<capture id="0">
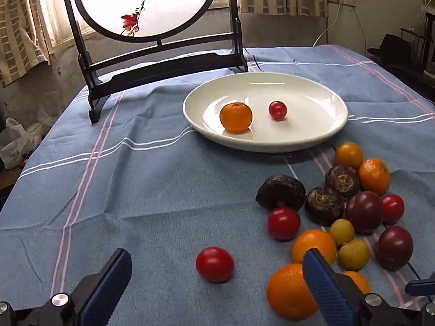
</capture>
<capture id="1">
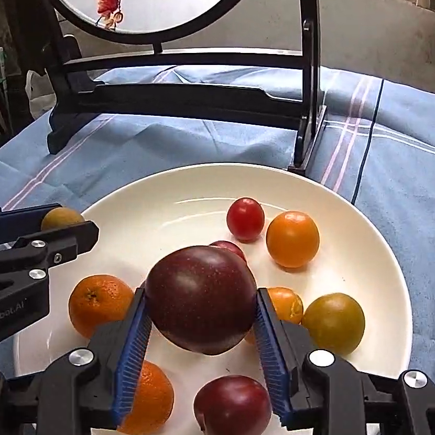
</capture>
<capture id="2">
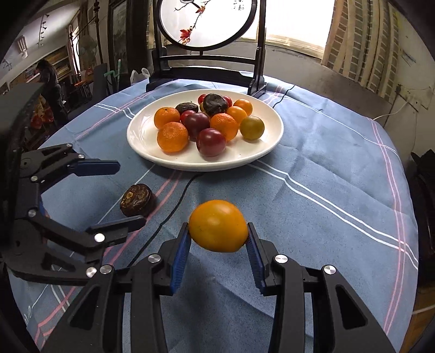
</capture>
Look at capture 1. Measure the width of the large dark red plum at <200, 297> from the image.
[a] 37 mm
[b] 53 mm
a
